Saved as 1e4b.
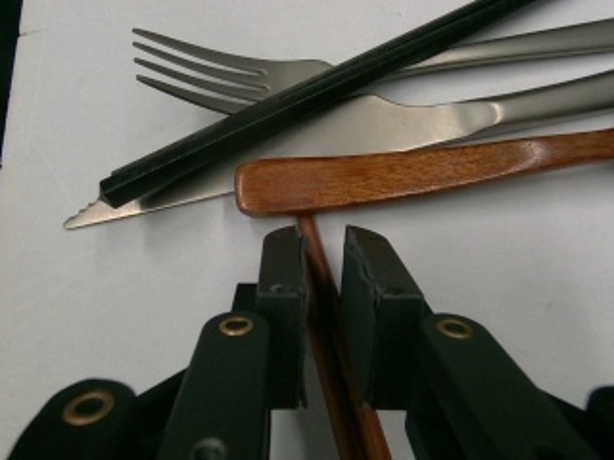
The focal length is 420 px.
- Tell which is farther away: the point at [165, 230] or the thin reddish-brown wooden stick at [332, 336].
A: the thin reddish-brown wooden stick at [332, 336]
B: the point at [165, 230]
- B: the point at [165, 230]
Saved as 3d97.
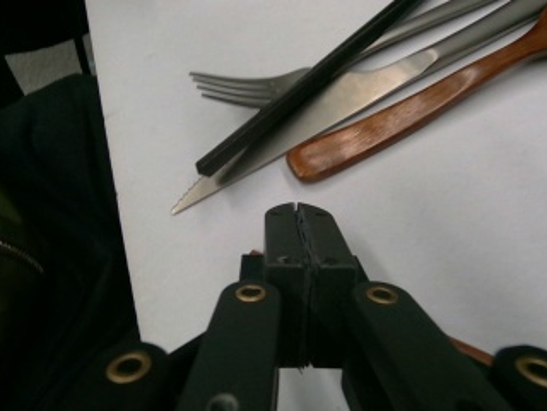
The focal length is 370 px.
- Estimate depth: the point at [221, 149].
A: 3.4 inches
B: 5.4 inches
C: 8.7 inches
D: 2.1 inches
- B: 5.4 inches
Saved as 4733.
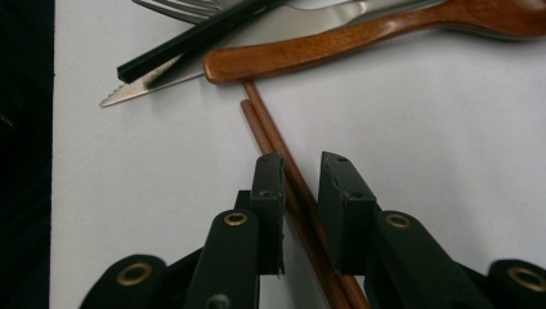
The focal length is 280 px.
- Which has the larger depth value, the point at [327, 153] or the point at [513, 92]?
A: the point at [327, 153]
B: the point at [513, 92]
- B: the point at [513, 92]
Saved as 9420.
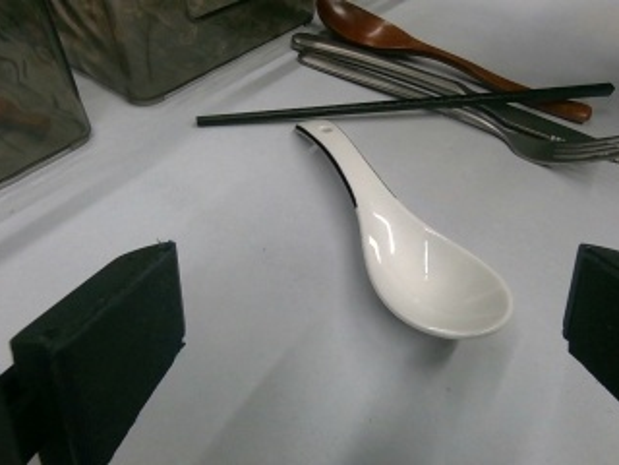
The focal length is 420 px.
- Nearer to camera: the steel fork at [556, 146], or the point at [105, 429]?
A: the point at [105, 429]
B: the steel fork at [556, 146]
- A: the point at [105, 429]
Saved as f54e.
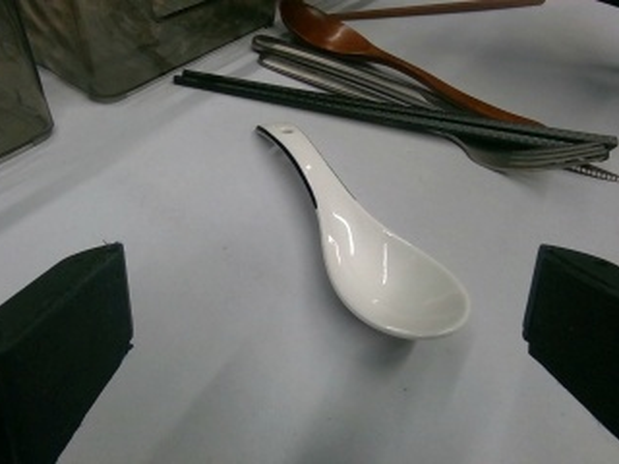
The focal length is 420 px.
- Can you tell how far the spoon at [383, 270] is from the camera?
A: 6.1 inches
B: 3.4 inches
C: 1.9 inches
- A: 6.1 inches
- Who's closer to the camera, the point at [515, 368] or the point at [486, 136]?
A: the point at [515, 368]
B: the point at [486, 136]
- A: the point at [515, 368]
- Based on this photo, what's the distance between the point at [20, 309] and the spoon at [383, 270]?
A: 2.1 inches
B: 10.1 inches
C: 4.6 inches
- C: 4.6 inches
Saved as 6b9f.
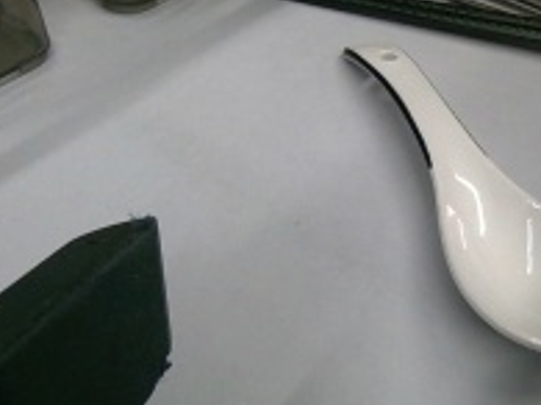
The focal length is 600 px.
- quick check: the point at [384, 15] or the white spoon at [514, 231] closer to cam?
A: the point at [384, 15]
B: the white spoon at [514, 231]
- B: the white spoon at [514, 231]
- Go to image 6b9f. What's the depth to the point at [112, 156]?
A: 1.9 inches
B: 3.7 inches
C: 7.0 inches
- C: 7.0 inches
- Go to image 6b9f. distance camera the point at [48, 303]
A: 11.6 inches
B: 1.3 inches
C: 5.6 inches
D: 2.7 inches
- D: 2.7 inches
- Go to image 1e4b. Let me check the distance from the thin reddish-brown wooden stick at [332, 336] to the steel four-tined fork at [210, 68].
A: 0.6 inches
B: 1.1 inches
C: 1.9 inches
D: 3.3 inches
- D: 3.3 inches
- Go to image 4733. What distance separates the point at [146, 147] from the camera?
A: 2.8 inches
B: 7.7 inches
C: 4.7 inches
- C: 4.7 inches
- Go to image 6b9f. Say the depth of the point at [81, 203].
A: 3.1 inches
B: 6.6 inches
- B: 6.6 inches
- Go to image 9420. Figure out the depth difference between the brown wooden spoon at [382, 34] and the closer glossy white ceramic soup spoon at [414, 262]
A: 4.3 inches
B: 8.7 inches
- A: 4.3 inches
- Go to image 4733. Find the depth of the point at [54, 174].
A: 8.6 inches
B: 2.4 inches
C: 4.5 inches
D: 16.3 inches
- C: 4.5 inches
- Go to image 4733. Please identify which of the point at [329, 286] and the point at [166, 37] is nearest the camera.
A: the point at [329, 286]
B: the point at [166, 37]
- A: the point at [329, 286]
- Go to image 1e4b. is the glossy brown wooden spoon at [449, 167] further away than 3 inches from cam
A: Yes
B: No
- A: Yes
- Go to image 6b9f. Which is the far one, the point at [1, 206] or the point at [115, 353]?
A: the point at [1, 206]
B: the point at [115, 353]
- A: the point at [1, 206]
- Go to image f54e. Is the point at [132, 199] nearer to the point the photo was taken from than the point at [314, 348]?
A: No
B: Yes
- A: No
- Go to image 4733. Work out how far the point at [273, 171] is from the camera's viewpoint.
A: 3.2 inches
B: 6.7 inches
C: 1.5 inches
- A: 3.2 inches
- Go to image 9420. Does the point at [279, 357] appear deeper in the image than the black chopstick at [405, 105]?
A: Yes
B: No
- B: No
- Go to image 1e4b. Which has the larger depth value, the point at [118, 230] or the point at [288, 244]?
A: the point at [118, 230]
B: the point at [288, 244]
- A: the point at [118, 230]
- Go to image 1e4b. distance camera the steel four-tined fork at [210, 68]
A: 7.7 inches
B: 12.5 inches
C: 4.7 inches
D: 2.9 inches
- C: 4.7 inches
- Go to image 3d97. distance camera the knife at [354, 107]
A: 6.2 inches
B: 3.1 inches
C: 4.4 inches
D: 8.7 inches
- A: 6.2 inches
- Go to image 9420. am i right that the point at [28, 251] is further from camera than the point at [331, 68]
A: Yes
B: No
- B: No
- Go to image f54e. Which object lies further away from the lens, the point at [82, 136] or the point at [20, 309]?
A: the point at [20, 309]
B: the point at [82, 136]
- B: the point at [82, 136]
